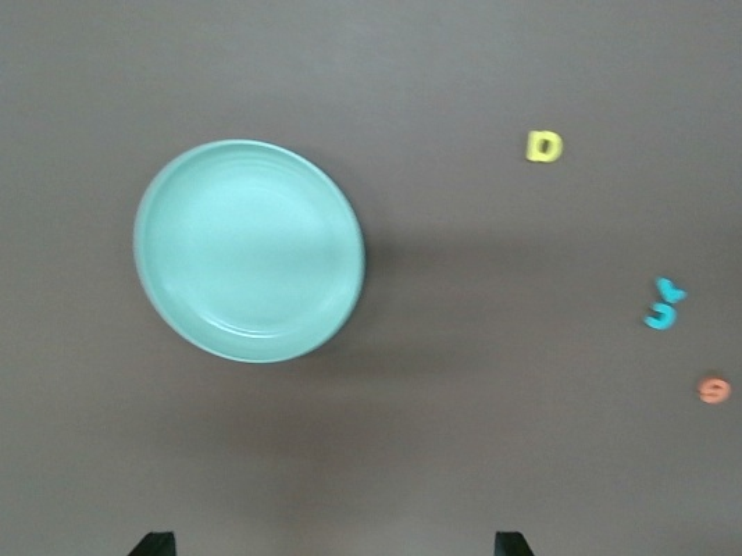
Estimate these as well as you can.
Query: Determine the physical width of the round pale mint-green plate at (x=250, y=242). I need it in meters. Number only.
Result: 0.198
